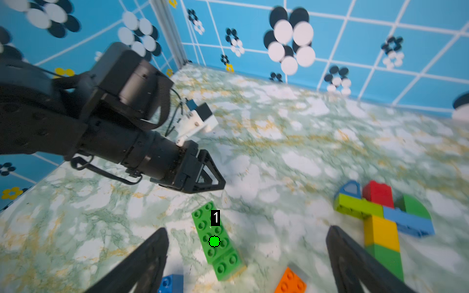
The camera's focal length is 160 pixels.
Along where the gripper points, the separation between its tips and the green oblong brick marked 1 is 60 millimetres.
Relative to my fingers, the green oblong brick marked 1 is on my left.
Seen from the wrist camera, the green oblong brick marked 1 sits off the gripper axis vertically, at 91 millimetres down.
